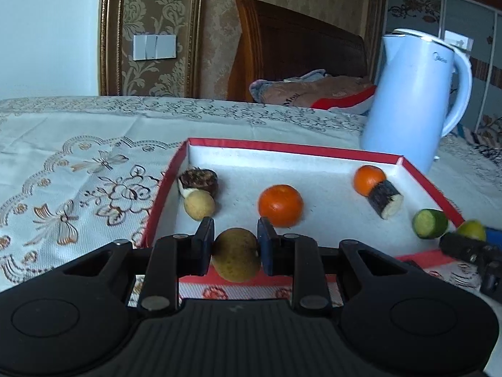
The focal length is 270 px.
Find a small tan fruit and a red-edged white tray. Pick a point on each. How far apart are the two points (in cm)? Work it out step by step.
Small tan fruit: pixel (199, 204), depth ≈ 23.8 cm
Red-edged white tray: pixel (296, 148), depth ≈ 34.6 cm
Gap in the image plane ≈ 12.4 cm
Depth gap = 34.6 − 23.8 = 10.8 cm
Distance = √(gap in the image plane² + depth gap²) = √(12.4² + 10.8²) = 16.4 cm
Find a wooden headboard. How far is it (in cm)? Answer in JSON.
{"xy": [296, 45], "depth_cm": 140.9}
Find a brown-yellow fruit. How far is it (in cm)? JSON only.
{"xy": [236, 256], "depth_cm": 12.6}
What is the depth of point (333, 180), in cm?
33.6
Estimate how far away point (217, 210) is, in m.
0.265
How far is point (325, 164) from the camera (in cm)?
34.9
